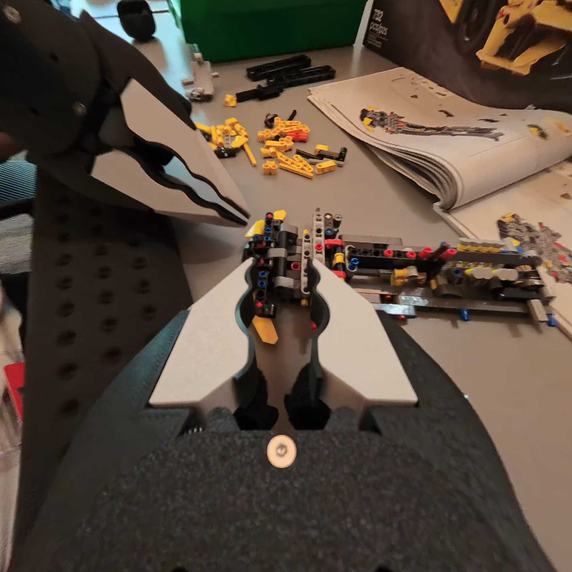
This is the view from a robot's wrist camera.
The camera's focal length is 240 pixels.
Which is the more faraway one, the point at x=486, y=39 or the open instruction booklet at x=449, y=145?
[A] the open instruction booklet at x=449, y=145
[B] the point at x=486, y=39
B
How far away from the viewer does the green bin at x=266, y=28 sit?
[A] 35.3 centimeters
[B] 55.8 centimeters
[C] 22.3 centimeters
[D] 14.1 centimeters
A
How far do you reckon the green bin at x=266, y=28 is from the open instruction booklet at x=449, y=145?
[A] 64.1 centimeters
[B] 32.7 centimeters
B
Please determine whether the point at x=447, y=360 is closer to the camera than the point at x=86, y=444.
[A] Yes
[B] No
B
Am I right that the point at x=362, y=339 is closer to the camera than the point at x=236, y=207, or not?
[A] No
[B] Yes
B
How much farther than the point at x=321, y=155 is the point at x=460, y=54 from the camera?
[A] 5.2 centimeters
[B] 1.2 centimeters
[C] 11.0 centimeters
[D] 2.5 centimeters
A
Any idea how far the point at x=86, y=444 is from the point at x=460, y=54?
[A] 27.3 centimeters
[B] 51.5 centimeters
B
